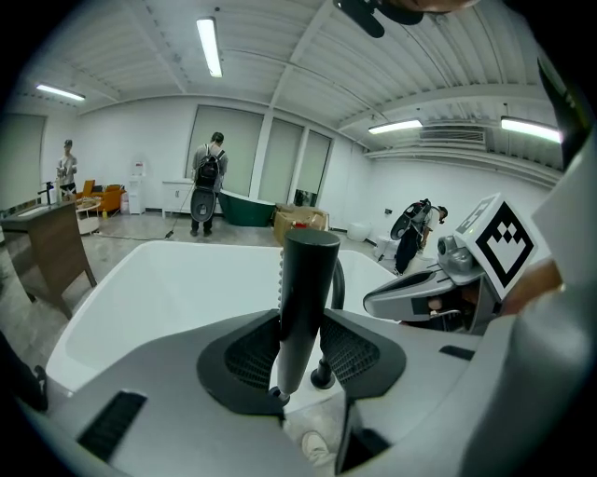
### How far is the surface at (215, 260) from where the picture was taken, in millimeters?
692 mm.

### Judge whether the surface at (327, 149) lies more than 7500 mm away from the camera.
no

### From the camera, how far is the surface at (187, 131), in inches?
Roughly 82.3 in from the viewpoint.

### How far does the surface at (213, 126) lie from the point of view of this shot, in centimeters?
It's about 228.7 cm away.

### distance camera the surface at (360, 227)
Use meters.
Close to 3.550 m.

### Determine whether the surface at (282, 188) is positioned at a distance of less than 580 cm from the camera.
yes

